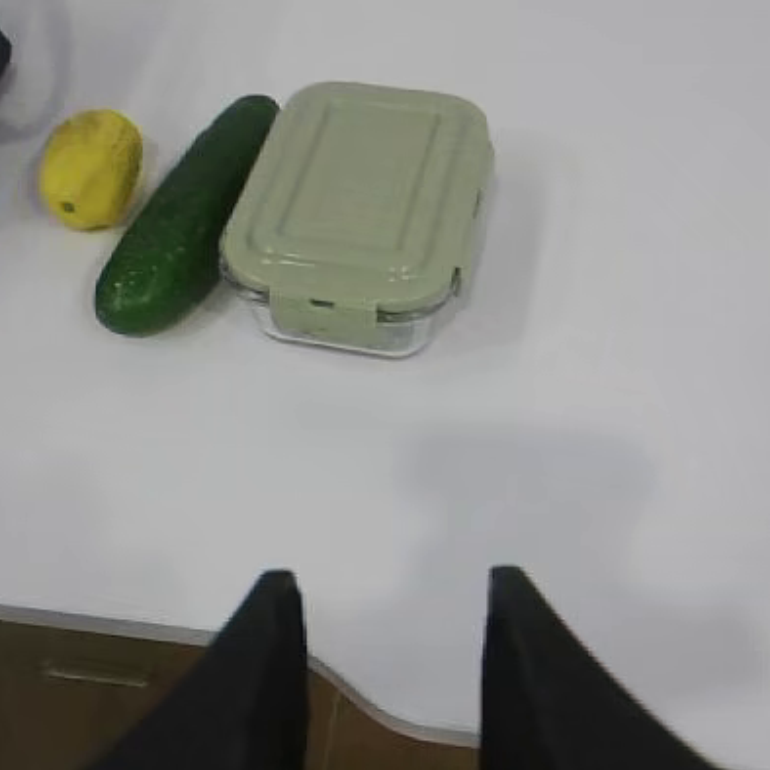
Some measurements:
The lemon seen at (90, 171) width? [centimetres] 5 cm, roughly.
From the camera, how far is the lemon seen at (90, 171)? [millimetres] 466 mm.
